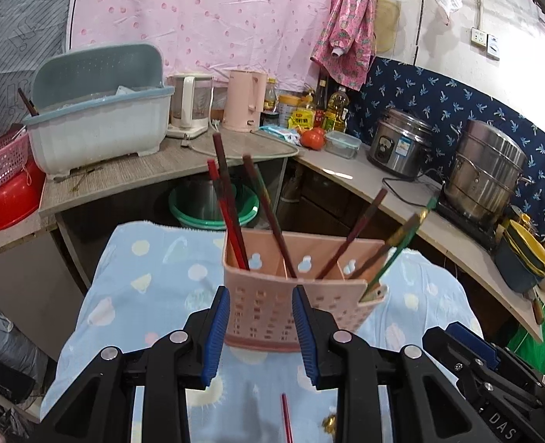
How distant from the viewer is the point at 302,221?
3.519ft

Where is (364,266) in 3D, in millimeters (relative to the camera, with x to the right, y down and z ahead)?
(112, 53, 269)

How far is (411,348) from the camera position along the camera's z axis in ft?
0.215

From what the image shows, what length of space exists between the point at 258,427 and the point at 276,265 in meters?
0.198

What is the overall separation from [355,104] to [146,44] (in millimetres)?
1117

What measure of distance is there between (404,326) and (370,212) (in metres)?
0.235

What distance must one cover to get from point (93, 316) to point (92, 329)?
0.78 inches

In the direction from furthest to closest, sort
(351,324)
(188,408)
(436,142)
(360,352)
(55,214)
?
(436,142) > (55,214) > (351,324) > (188,408) > (360,352)

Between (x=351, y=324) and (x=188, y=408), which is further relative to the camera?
(x=351, y=324)

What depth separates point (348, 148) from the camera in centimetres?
89.4

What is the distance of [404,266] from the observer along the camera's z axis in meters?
0.439

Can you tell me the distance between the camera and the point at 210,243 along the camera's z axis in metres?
0.404

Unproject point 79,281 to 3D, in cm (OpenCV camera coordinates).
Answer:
(-56.5, 17.3, 51.4)

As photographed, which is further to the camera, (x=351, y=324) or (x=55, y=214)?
(x=55, y=214)

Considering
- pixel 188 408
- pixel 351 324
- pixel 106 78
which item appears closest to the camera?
pixel 188 408

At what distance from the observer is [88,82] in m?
0.471

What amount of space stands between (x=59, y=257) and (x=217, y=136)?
1.911 feet

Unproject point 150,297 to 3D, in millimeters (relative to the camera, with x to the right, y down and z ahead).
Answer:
(-176, 109, 299)

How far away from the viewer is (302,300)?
0.105m

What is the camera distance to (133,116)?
0.464m

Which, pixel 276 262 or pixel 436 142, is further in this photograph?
pixel 436 142

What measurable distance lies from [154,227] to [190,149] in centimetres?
31.1

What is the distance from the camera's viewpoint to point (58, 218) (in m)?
0.392
